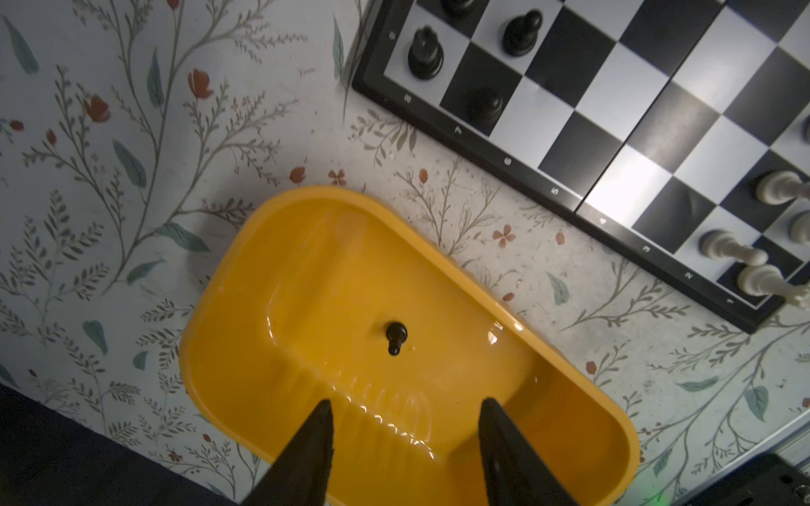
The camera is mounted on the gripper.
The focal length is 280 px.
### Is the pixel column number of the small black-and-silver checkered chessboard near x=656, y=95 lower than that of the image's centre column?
No

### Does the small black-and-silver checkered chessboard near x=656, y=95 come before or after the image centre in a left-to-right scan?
After

